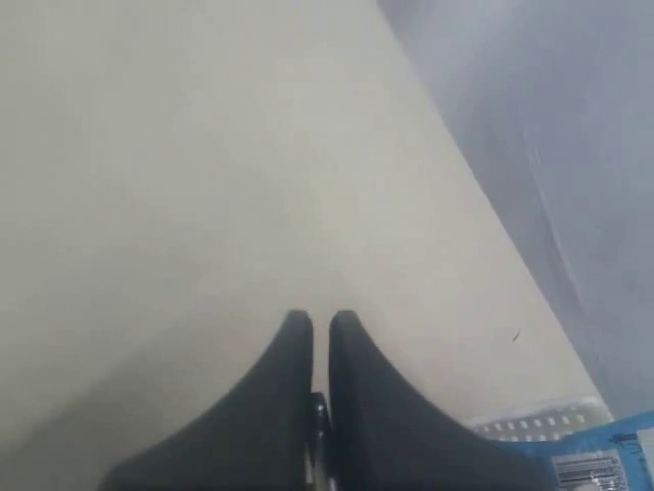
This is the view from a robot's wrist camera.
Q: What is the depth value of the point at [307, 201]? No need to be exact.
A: 27 centimeters
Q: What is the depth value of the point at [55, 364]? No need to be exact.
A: 17 centimeters
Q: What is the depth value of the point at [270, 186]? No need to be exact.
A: 26 centimeters
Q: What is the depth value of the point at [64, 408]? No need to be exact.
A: 17 centimeters
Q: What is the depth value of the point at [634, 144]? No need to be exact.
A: 61 centimeters
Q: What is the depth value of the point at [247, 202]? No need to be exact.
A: 24 centimeters
